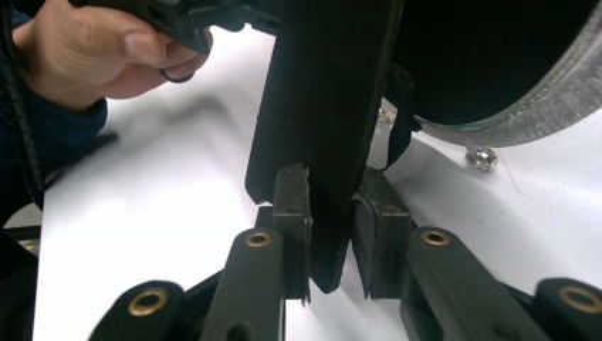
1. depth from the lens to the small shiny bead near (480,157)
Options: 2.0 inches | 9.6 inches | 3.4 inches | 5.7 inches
5.7 inches
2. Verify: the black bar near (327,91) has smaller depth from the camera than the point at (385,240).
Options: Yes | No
No
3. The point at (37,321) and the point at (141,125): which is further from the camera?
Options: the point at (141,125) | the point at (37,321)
the point at (141,125)
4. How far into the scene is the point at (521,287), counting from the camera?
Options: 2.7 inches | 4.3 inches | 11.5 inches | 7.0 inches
4.3 inches
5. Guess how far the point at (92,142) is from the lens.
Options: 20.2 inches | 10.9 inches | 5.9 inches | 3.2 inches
10.9 inches
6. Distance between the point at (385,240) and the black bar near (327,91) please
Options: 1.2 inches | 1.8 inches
1.8 inches
